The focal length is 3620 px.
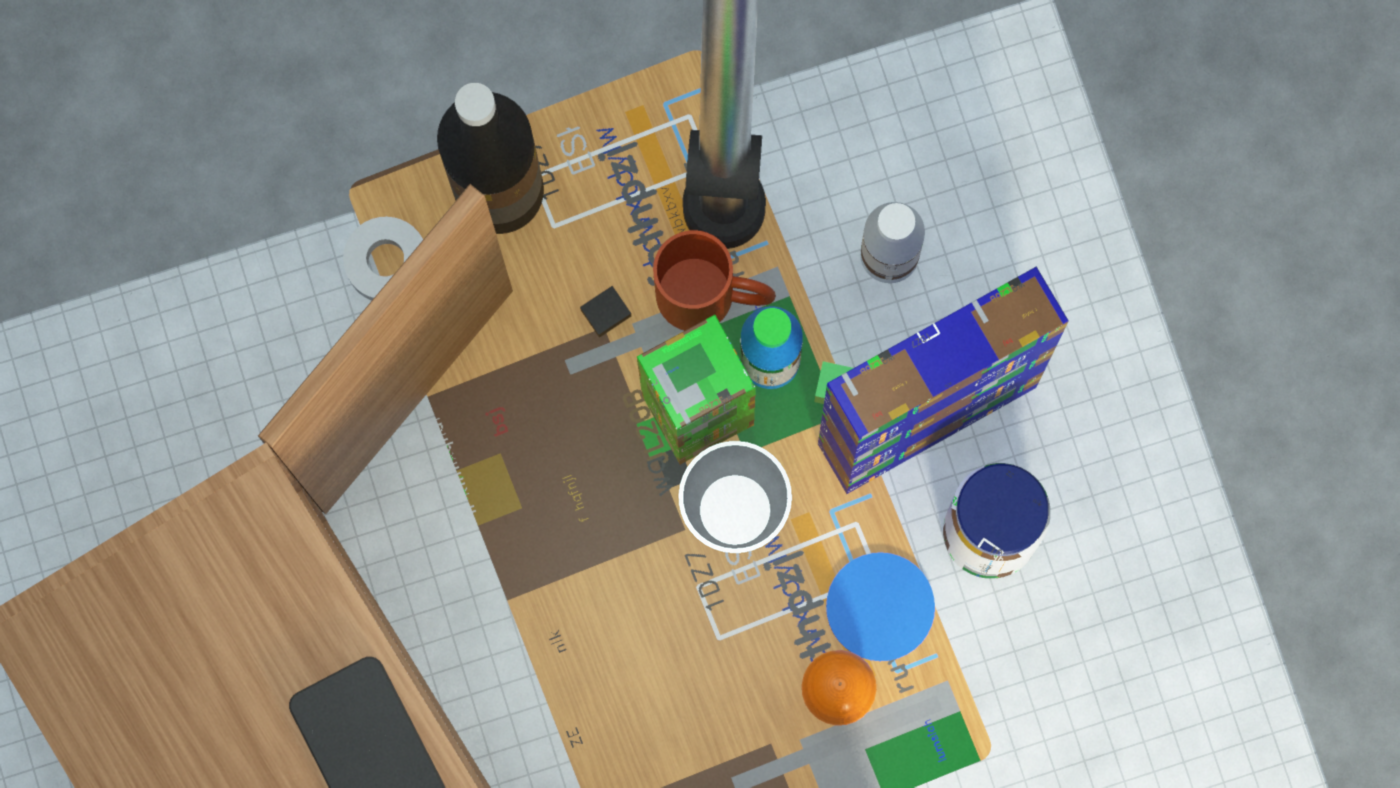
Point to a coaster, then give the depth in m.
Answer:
(880, 606), 3.000 m

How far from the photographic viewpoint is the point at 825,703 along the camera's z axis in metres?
2.94

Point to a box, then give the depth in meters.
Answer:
(940,380), 2.733 meters

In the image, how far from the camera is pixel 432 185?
306.8 cm

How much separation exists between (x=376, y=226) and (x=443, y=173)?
3.00 inches

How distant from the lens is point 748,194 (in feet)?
9.47

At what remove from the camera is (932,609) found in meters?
3.00

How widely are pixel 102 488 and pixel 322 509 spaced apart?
0.630 feet

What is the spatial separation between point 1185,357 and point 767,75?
0.52m

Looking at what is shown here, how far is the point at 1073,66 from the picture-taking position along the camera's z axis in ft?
10.11

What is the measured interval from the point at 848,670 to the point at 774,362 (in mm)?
258

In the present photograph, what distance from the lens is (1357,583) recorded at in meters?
3.63

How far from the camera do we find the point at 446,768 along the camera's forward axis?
2621 millimetres

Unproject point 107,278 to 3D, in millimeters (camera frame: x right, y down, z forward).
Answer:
(-605, -118, 3697)

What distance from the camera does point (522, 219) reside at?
303.5 cm

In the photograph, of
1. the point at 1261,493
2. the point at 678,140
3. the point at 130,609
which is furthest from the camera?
the point at 1261,493

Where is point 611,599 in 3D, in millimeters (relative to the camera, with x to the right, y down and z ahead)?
(-74, 171, 3007)

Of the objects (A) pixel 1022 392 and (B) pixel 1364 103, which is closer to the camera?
(A) pixel 1022 392

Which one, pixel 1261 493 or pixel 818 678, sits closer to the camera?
pixel 818 678
